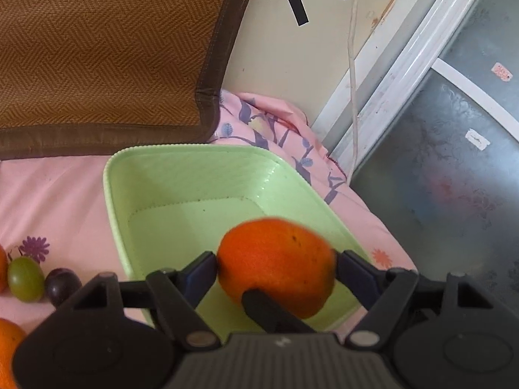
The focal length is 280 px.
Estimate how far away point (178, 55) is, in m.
0.282
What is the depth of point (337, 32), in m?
0.406
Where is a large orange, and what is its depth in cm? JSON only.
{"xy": [272, 255], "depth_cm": 13.7}
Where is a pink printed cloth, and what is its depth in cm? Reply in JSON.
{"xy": [54, 198], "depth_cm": 16.6}
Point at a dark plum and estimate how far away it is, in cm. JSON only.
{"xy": [62, 282], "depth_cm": 11.1}
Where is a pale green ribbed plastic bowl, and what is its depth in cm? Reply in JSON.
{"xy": [173, 198], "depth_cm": 22.6}
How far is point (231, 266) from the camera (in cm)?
14.2
